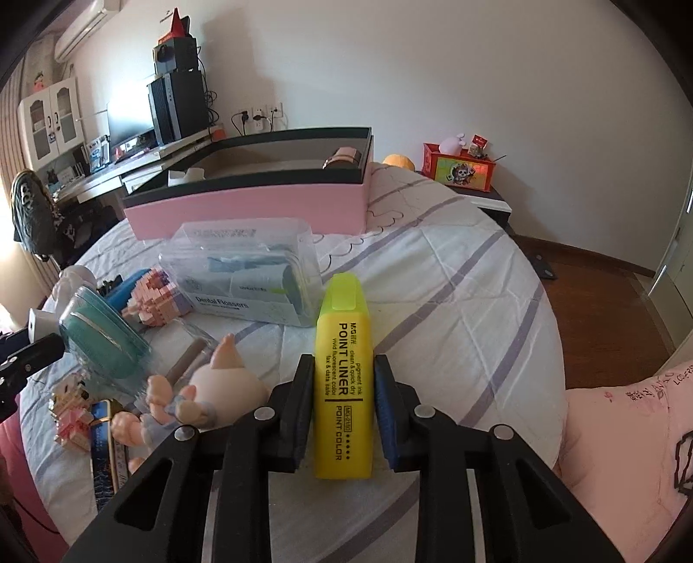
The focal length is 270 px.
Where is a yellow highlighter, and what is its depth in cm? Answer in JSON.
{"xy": [343, 373], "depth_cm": 10.6}
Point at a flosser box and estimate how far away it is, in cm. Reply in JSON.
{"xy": [247, 273], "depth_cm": 13.3}
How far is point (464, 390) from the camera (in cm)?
11.8
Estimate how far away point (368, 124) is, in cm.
114.8
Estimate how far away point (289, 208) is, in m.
0.22
